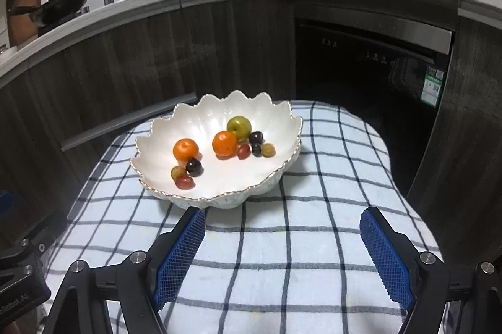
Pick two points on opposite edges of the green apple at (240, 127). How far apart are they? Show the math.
Actual size ~ 4.6 cm
Opposite edges: (230, 118), (249, 135)
Size in pixels = sqrt((249 - 230)**2 + (135 - 118)**2) = 25 px
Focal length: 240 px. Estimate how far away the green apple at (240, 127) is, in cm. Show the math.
Distance = focal length * actual size / size in pixels = 240 * 4.6 / 25 = 44.2 cm
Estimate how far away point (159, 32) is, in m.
0.61
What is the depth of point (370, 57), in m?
0.56
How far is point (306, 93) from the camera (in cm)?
90.5
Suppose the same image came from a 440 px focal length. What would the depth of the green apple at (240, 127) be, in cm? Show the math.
Distance = focal length * actual size / size in pixels = 440 * 4.6 / 25 = 81.0 cm
